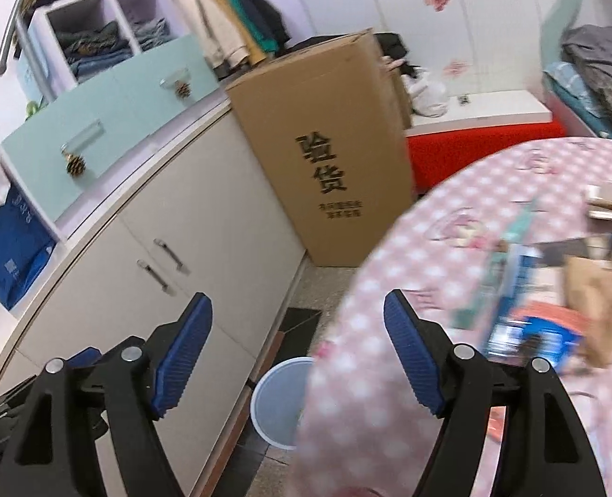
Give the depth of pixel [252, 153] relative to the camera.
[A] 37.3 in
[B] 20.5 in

A

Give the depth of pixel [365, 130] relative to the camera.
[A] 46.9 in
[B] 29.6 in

B

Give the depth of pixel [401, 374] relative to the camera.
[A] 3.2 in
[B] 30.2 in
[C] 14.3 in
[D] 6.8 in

D

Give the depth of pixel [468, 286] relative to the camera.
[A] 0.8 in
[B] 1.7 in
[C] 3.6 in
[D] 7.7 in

D

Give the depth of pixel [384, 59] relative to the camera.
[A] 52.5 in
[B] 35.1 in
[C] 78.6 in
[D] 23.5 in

B

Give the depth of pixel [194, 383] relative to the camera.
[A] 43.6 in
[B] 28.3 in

B

